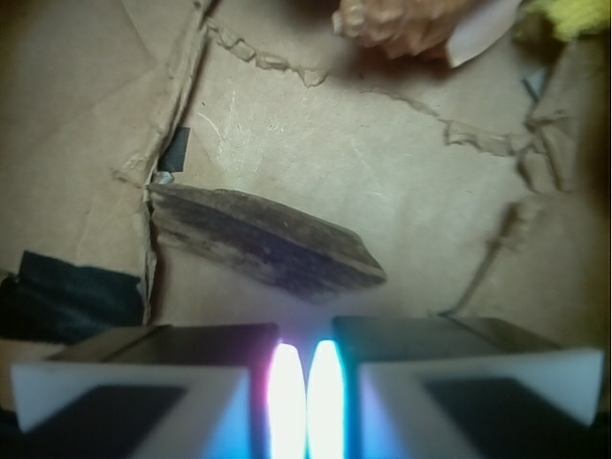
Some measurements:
Where along the depth axis is the point at (x=252, y=304), counting from the camera? -> 4.0 inches
Could you tell me how far apart the point at (x=26, y=291) and the point at (x=520, y=241) really are? -> 6.3 inches
Determine the distance from the wood chip at pixel (x=263, y=240) to the point at (x=252, y=304). -> 0.9 inches
Along the viewing direction, how far away is the wood chip at pixel (x=263, y=240)? -> 3.7 inches
Checking: how far is the point at (x=470, y=296) from my camera right now? -> 3.8 inches
What's the depth of the point at (x=282, y=106) in this frame? -> 3.8 inches
